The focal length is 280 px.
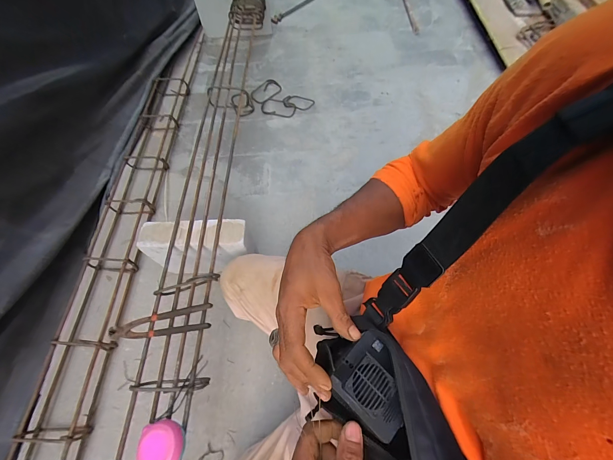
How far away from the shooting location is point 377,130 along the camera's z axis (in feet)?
3.741

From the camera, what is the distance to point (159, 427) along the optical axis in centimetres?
49.5

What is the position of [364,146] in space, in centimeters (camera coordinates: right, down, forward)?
(22.5, -32.3, 110.8)

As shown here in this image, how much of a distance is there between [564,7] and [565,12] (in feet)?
0.095

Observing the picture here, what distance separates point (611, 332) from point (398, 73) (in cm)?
139.0

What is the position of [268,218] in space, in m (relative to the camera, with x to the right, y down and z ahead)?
(-0.130, -0.039, 0.967)

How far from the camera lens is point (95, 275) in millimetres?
877

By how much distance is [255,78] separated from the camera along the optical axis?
50.54 inches

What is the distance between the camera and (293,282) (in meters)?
0.310

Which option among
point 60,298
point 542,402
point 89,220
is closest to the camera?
point 542,402

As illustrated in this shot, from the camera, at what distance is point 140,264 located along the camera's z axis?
898mm

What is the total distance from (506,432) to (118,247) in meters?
1.063

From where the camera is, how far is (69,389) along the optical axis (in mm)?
749

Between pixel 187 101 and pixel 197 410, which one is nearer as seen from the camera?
pixel 197 410

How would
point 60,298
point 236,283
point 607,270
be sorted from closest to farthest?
point 607,270, point 236,283, point 60,298

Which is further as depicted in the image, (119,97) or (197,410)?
(119,97)

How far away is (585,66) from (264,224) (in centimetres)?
84.4

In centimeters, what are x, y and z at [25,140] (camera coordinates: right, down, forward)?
(-87.6, -27.8, 88.8)

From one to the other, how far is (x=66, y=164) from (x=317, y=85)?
3.335 feet

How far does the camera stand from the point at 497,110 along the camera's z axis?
0.809 feet

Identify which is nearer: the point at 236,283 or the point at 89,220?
the point at 236,283

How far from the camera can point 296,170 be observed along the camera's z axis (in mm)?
1054

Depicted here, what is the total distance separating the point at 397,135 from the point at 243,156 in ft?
1.999
